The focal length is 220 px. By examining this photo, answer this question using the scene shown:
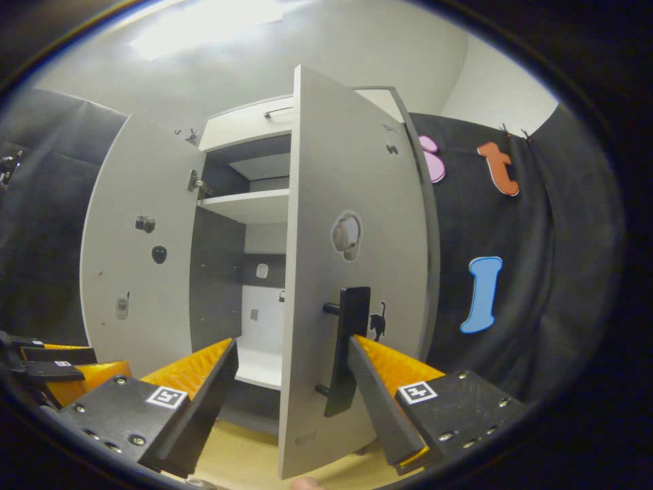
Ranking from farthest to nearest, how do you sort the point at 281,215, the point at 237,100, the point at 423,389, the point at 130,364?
the point at 237,100 → the point at 281,215 → the point at 130,364 → the point at 423,389

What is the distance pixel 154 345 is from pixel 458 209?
92.2cm

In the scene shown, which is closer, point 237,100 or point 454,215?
point 454,215

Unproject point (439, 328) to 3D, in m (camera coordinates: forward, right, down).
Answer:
(0.588, 0.374, 0.292)

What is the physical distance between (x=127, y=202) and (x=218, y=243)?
308 millimetres

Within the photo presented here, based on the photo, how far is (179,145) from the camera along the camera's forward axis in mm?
356

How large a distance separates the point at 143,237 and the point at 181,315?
0.719 feet

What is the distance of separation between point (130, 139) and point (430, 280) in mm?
588

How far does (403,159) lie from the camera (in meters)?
0.32

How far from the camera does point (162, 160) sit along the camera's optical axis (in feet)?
1.05

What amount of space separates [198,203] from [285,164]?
0.28m

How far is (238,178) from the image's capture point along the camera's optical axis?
0.62 meters

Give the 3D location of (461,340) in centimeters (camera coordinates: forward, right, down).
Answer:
(56.1, 46.4, 34.4)

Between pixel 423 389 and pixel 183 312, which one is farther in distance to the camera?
pixel 183 312

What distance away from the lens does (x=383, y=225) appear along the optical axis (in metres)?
0.25

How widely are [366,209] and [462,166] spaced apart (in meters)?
0.69

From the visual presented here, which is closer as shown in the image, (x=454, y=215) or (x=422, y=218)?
(x=422, y=218)

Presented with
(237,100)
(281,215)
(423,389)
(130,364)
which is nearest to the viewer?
(423,389)

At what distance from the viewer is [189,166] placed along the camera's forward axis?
399mm

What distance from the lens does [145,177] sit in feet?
0.94

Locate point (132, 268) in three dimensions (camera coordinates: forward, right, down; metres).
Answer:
(0.267, -0.333, 0.046)

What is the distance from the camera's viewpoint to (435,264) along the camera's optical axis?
310 mm

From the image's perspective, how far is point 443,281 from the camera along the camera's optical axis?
60.1 cm
